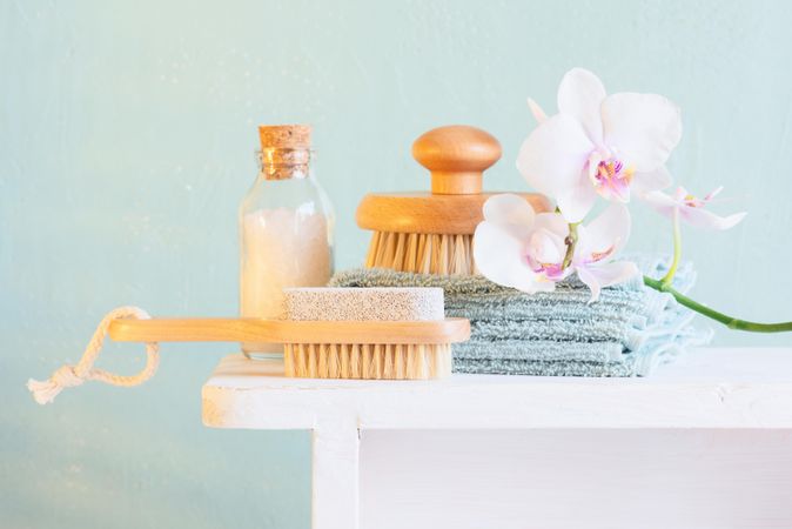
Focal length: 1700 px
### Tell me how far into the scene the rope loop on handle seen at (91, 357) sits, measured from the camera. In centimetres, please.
92.9 centimetres

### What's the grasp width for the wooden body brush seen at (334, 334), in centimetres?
4.6 centimetres

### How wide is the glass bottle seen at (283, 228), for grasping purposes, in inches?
2.1 inches

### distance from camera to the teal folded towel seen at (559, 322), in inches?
35.8 inches

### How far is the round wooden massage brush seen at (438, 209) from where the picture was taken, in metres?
0.943 metres

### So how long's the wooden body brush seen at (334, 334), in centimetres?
18.7 centimetres

